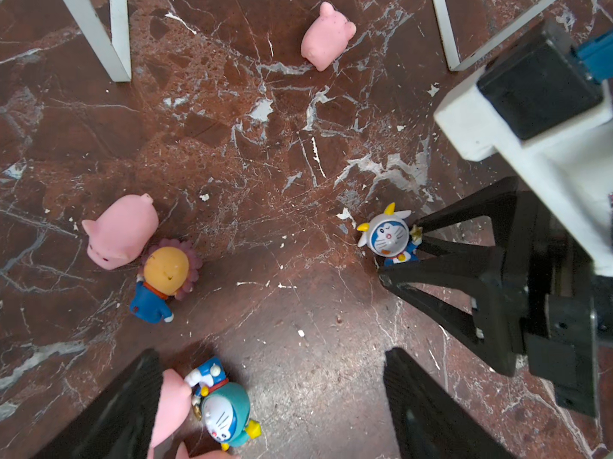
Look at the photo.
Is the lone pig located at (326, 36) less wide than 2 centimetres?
no
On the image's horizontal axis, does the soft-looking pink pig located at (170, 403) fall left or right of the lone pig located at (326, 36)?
left
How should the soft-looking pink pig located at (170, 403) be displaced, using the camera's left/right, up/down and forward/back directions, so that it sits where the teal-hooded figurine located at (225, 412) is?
right 3.2 centimetres; down 0.4 centimetres; back 0.0 centimetres
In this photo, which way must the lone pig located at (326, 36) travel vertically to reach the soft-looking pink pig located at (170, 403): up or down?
down
